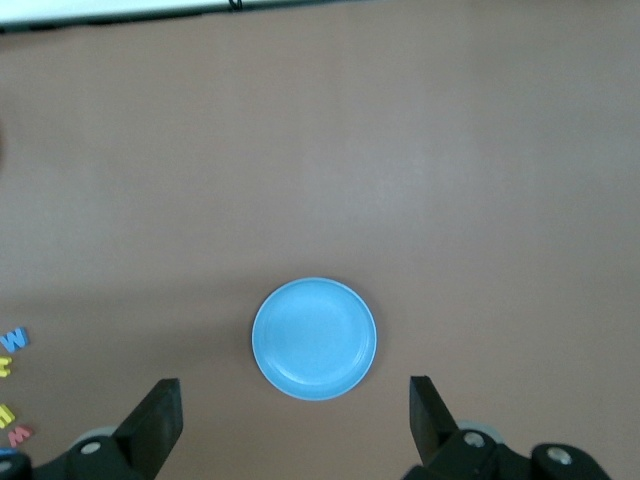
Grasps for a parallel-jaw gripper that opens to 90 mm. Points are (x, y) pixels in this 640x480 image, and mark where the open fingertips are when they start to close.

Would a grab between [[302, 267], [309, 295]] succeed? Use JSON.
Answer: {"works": true}

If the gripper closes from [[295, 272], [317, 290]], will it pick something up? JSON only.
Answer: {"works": false, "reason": "slips"}

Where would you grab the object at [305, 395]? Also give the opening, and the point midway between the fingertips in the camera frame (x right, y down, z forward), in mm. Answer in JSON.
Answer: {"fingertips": [[294, 267], [299, 299]], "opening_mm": 52, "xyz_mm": [-41, 68, 625]}

